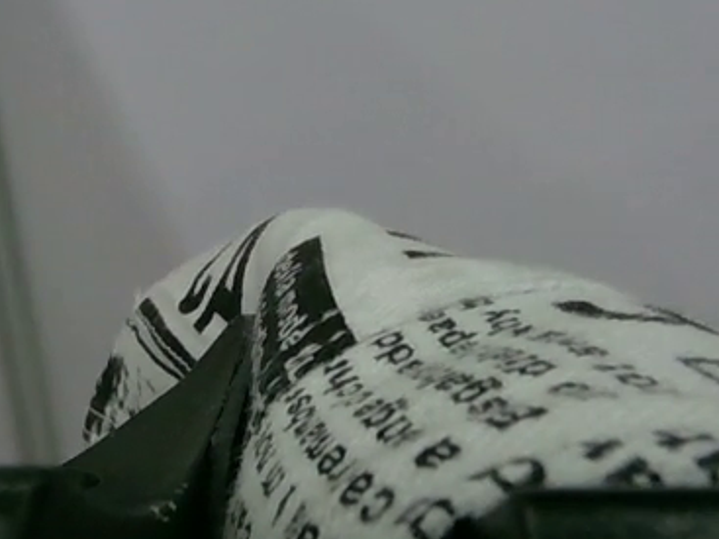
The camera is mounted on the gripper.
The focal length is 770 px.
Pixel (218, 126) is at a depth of 57 cm.
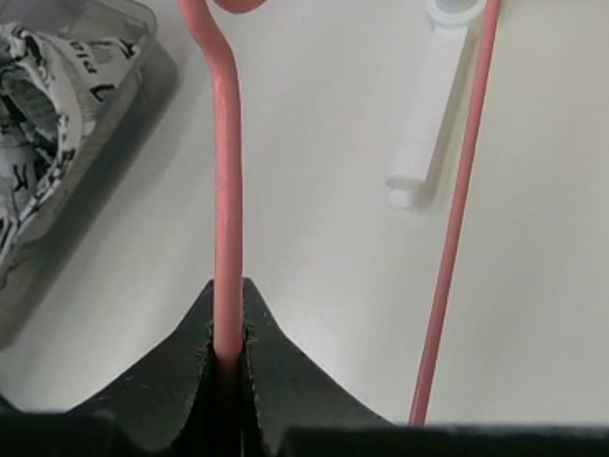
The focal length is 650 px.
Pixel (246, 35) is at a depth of 67 cm.
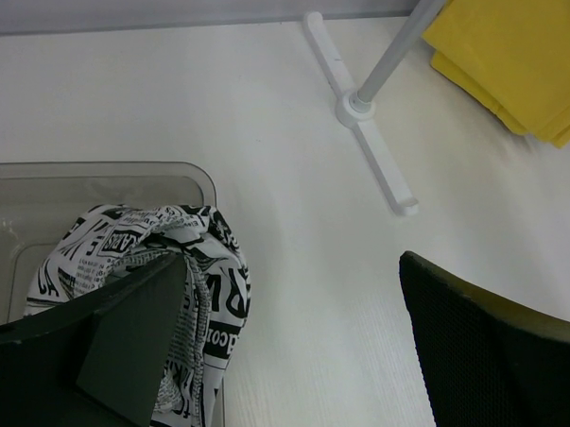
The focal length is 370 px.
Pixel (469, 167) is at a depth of 59 cm.
